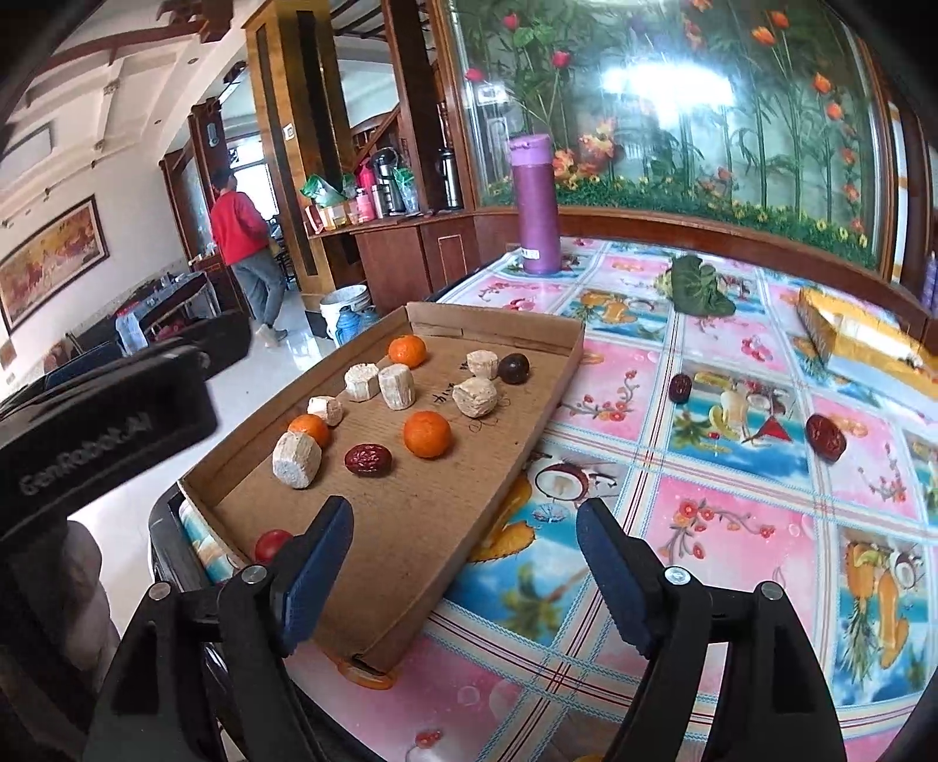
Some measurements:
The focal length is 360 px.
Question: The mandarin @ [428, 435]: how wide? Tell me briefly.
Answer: About 1.3 inches across.

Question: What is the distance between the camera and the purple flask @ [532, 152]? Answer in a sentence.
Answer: The camera is 16.1 inches from the purple flask @ [532, 152].

